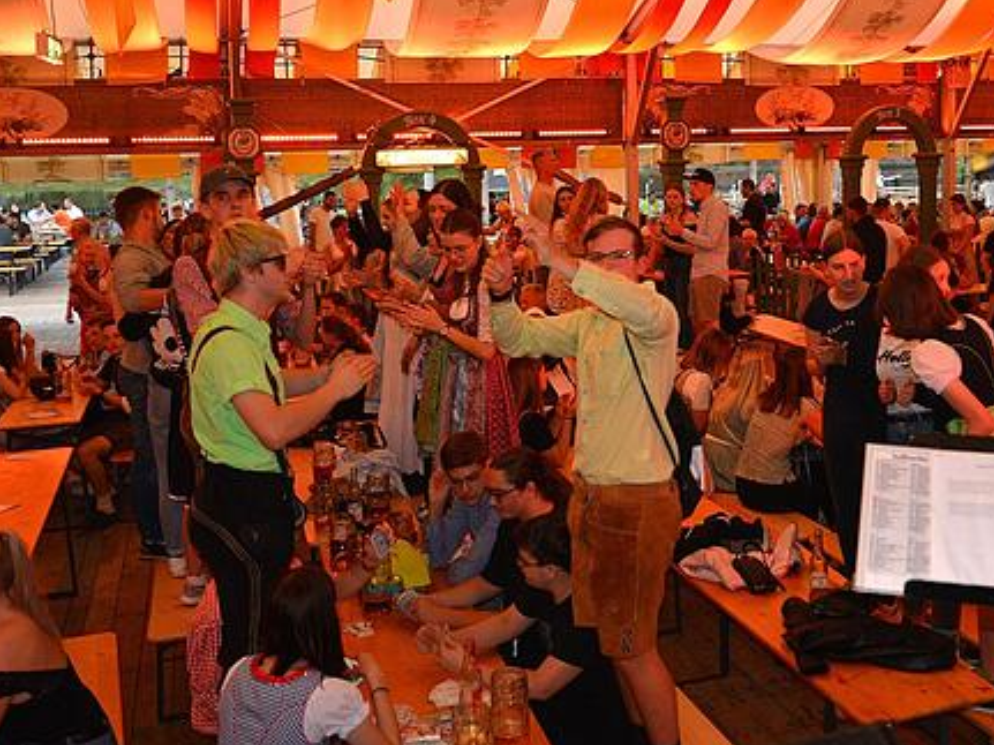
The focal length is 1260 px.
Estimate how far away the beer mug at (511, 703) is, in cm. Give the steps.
Edge pixels: (506, 667), (511, 741)
Physical span ≈ 18.0 cm
Span in pixels = √((511 − 506)² + (741 − 667)²) = 74 px
Depth = focal length × physical span / span in pixels = 1260 × 18.0 / 74 = 306.5 cm
